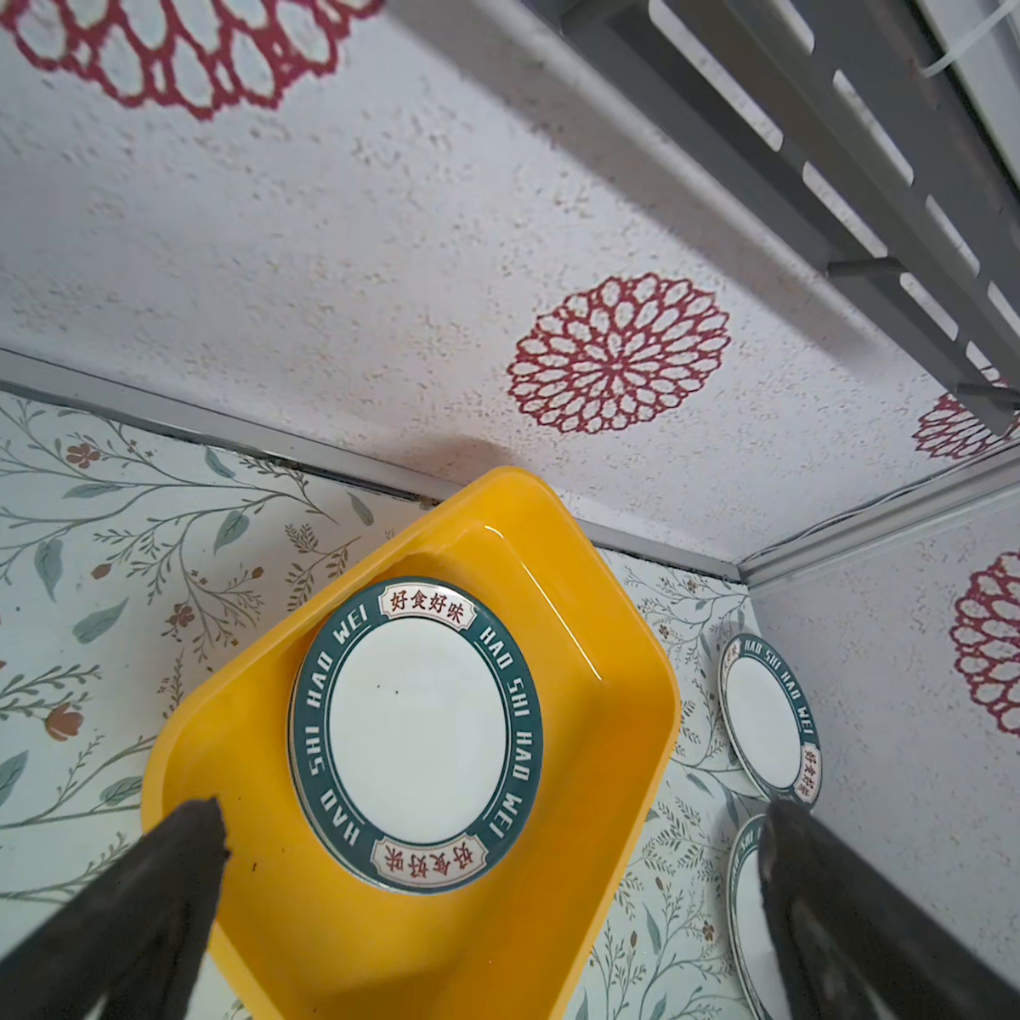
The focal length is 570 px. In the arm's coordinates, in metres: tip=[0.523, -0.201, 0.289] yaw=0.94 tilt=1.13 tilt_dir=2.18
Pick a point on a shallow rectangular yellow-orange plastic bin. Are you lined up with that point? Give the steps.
Shallow rectangular yellow-orange plastic bin: pixel (325, 947)
Going straight down, the gripper lands at: (162, 874)
Gap right in the image: about 0.090 m
Gap up in the image: about -0.032 m
Image right, in the arm's axes = (cos(yaw), sin(yaw)) = (cos(0.94), sin(0.94)) = (0.590, 0.808)
Image up, in the arm's axes = (-sin(yaw), cos(yaw)) = (-0.808, 0.590)
Move = gap right * image right + gap up * image up = 0.090 * (0.590, 0.808) + (-0.032) * (-0.808, 0.590) = (0.079, 0.054) m
Target = tip + move = (0.523, -0.201) + (0.079, 0.054) = (0.602, -0.147) m
Distance to move = sqrt(0.079^2 + 0.054^2) = 0.096 m
Lined up (within 0.02 m)? 0.096 >= 0.02, so no
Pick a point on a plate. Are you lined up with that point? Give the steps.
Plate: pixel (415, 724)
Going straight down, the gripper lands at: (162, 874)
Gap right in the image: about 0.126 m
Gap up in the image: about 0.081 m
Image right, in the arm's axes = (cos(yaw), sin(yaw)) = (cos(0.94), sin(0.94)) = (0.590, 0.808)
Image up, in the arm's axes = (-sin(yaw), cos(yaw)) = (-0.808, 0.590)
Move = gap right * image right + gap up * image up = 0.126 * (0.590, 0.808) + 0.081 * (-0.808, 0.590) = (0.009, 0.150) m
Target = tip + move = (0.523, -0.201) + (0.009, 0.150) = (0.532, -0.051) m
Distance to move = sqrt(0.009^2 + 0.150^2) = 0.150 m
Lined up (within 0.02 m)? 0.150 >= 0.02, so no
